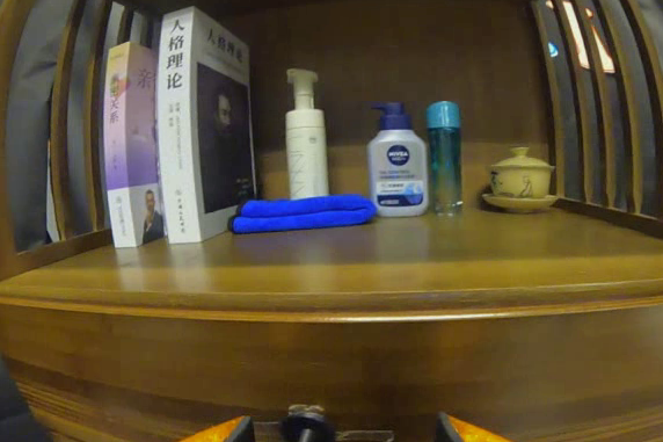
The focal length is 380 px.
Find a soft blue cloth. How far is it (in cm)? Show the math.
Position in the image: (335, 210)
Edge pixels: (233, 218), (375, 208)
Size in pixels = √((375 - 233)² + (218 - 208)²) = 142 px
Actual size ≈ 13.3 cm
Depth = focal length · actual size / size in pixels = 380 · 13.3 / 142 = 35.6 cm
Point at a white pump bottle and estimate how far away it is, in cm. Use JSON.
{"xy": [304, 117], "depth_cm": 37.4}
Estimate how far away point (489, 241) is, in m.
0.259
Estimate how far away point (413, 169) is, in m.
0.371
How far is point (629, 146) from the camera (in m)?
0.256
